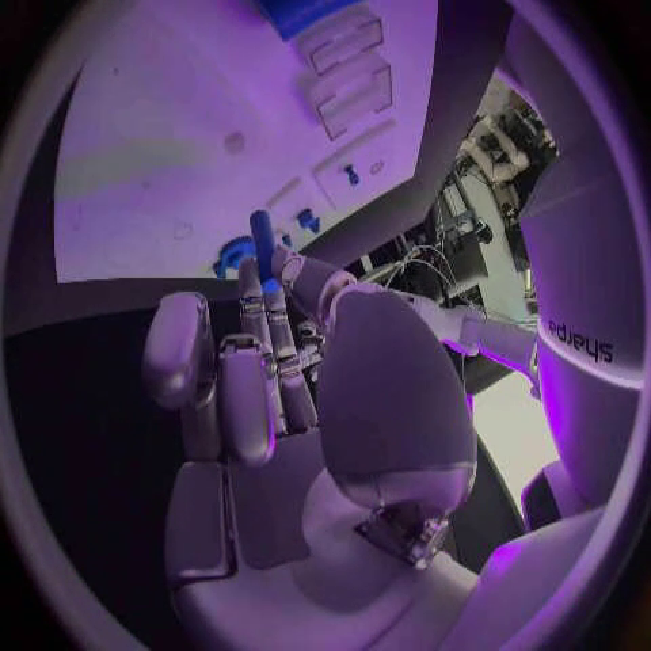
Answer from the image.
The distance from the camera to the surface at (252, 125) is 10.8 cm.
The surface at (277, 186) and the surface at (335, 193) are 9.8 cm apart.
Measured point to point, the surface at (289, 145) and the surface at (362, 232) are 35.3 cm apart.
